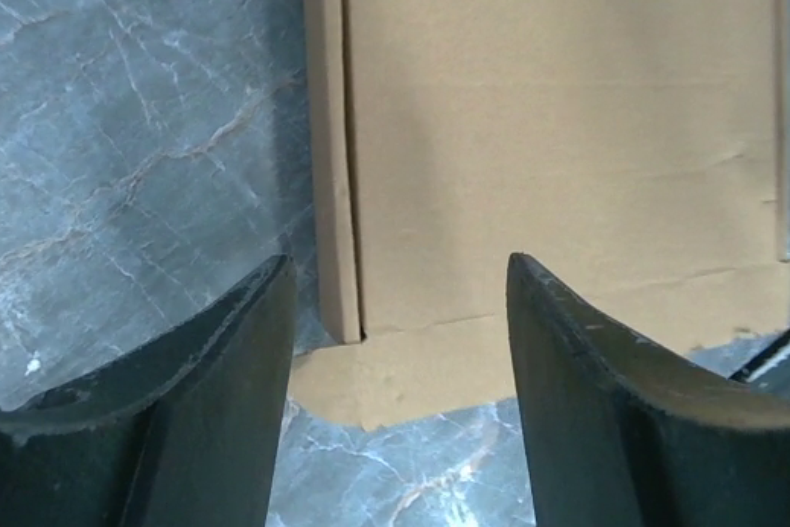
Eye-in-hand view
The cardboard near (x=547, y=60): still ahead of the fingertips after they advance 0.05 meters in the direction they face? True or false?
true

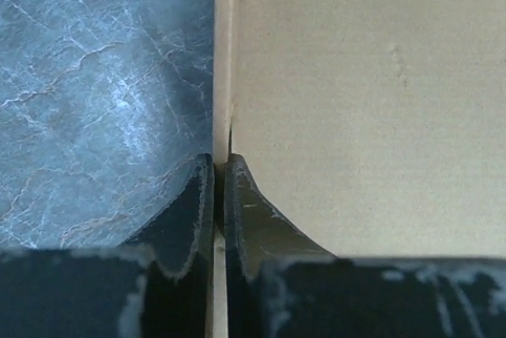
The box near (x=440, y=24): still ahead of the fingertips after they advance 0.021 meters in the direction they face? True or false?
true

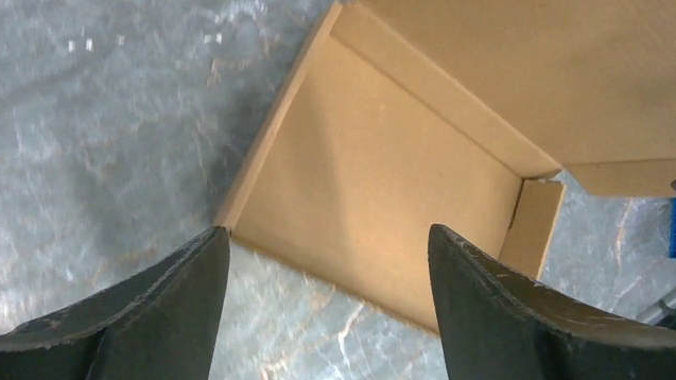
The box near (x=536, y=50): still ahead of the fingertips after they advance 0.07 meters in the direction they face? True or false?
true

